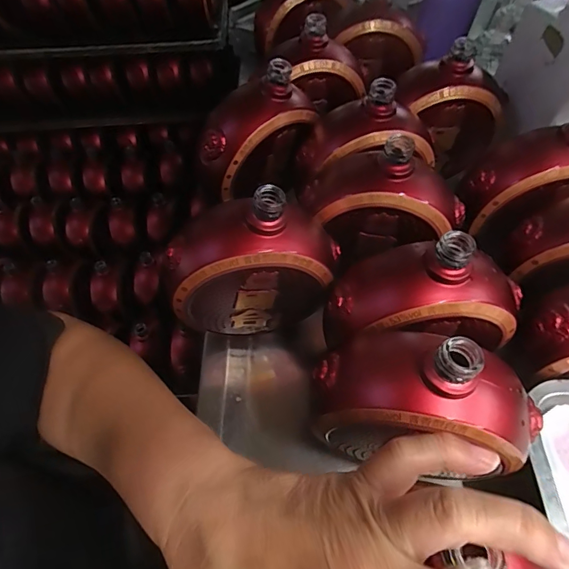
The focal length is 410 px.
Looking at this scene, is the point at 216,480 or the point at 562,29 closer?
the point at 216,480

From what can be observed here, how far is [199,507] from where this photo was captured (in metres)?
0.168

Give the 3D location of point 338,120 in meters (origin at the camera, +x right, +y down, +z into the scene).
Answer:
(0.050, -0.155, 0.393)

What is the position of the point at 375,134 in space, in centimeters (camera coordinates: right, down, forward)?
(7.9, -13.1, 36.8)

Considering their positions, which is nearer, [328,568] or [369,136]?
[328,568]

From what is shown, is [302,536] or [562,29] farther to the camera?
[562,29]

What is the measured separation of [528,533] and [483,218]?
1.019ft

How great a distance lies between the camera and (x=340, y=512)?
162 mm

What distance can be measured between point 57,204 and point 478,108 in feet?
2.660

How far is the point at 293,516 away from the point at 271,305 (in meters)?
0.186

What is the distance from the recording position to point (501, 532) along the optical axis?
0.140 metres

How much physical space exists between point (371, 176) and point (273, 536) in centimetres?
26.8

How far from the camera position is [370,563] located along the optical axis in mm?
144

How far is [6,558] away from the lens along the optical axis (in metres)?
0.191

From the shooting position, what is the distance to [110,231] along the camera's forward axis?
87.7 centimetres

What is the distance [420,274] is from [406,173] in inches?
3.87

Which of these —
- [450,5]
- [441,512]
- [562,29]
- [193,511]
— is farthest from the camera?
[450,5]

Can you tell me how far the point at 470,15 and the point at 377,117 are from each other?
1.064 ft

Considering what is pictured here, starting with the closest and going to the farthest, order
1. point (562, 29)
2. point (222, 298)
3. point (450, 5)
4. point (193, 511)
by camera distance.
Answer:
point (193, 511), point (222, 298), point (562, 29), point (450, 5)

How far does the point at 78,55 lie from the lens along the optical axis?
867 mm

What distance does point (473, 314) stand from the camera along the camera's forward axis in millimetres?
273

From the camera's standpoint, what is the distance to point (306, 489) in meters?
0.177

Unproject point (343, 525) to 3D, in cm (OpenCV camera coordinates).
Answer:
(2.2, 9.3, 15.7)
